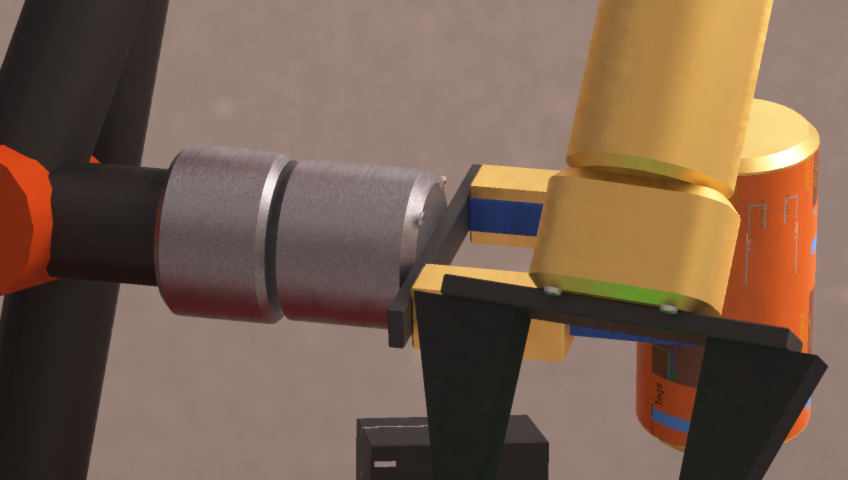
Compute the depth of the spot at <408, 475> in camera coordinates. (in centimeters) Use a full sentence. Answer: The camera is separated from the spot at <408, 475> by 164 cm.
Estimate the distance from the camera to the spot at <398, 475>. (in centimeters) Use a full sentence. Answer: From where the picture was taken, the spot at <398, 475> is about 164 cm away.
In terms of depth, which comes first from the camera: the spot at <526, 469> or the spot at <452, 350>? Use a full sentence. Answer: Between the spot at <526, 469> and the spot at <452, 350>, the lens is nearest to the spot at <452, 350>.
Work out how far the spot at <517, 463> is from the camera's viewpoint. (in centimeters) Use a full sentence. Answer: The distance between the lens and the spot at <517, 463> is 165 cm.
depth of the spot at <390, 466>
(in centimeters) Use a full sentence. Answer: The estimated depth of the spot at <390, 466> from the camera is 164 cm.
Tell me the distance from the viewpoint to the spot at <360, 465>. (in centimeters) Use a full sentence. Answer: Relative to the camera, the spot at <360, 465> sits at a depth of 169 cm.
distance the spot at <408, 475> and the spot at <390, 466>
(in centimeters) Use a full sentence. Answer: A string stretched from the spot at <408, 475> to the spot at <390, 466> would measure 1 cm.
